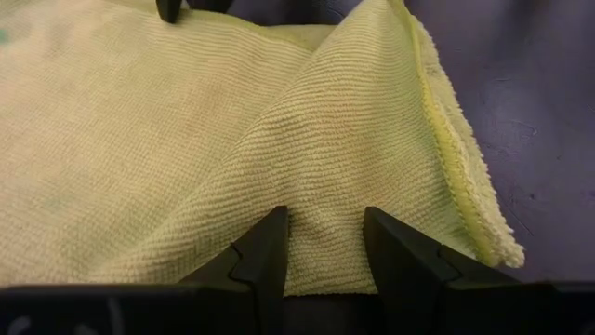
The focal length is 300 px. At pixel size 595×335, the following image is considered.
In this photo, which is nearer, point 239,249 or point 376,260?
point 239,249

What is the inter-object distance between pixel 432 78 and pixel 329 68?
2.00 inches

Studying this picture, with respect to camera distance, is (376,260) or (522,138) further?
(522,138)

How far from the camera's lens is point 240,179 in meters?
0.103

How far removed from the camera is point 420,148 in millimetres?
119

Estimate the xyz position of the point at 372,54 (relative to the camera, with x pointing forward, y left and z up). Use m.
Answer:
(0.128, -0.031, 0.049)

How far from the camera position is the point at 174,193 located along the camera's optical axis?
0.385ft

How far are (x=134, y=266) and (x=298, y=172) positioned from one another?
0.061 m

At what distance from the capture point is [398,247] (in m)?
0.077

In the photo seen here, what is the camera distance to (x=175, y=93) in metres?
0.137

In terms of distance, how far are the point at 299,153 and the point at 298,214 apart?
2.2cm

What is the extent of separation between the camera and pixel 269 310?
0.239 feet

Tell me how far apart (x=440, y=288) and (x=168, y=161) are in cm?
10.6

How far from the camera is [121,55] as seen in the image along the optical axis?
147 mm

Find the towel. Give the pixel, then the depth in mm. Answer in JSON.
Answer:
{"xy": [325, 219], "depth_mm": 105}

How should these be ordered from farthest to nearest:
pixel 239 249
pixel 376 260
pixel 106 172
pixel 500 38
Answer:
pixel 500 38
pixel 106 172
pixel 376 260
pixel 239 249

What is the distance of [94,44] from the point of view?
149mm

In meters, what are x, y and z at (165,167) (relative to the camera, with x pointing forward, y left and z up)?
(0.121, 0.054, 0.001)
